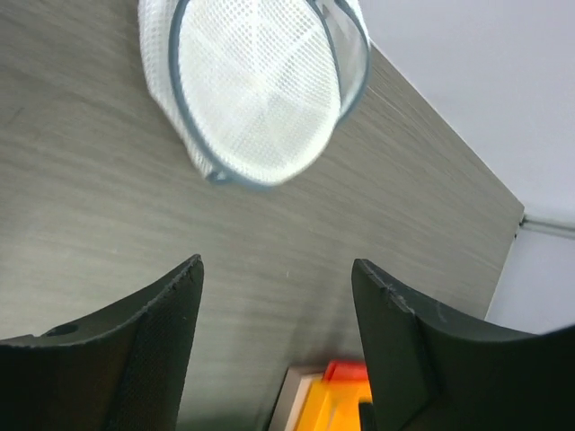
you're the gripper. is the laundry bag near (254,80) less than 3 in from your fingertips? (yes/no) no
